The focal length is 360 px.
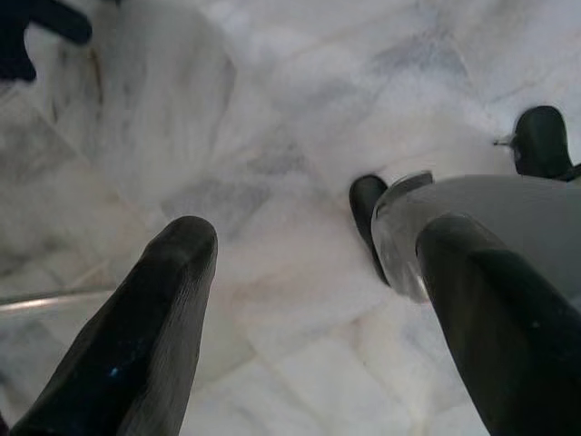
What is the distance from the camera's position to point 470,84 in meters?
0.54

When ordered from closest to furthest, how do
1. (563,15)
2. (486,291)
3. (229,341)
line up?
(486,291) < (563,15) < (229,341)

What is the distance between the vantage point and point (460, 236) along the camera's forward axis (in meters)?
0.09

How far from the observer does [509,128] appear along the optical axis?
0.55 metres

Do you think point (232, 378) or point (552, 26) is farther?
point (232, 378)

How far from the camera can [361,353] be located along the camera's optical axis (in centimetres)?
64.3

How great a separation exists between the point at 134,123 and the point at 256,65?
0.730ft

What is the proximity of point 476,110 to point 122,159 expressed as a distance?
1.878 feet

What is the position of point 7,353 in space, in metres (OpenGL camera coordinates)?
(-0.598, -0.278, -0.748)

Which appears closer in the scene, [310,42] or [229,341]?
[310,42]

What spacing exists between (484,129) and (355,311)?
35.4cm

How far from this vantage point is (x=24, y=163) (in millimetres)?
635

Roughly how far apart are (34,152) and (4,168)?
0.07m

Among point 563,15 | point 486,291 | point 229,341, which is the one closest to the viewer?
point 486,291

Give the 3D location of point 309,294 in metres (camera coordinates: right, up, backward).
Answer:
(0.023, -0.129, -0.628)

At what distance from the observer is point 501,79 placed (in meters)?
0.54

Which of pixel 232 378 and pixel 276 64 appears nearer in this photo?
pixel 276 64

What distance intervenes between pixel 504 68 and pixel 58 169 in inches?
29.09

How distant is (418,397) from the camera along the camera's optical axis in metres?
0.66

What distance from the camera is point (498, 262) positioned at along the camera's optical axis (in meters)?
0.07

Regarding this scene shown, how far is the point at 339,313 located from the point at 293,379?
0.16 meters

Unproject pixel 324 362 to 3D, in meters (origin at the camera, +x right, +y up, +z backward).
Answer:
(0.052, -0.256, -0.653)

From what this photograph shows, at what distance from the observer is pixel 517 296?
0.210 ft
